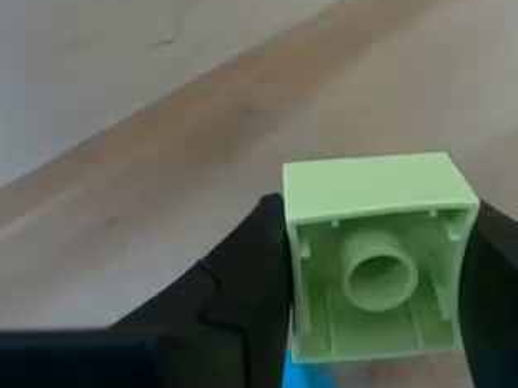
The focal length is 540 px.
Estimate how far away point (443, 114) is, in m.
0.122
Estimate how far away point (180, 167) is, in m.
0.115
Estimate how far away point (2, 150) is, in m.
0.107
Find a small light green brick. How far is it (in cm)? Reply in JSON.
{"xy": [378, 210], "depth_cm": 8.7}
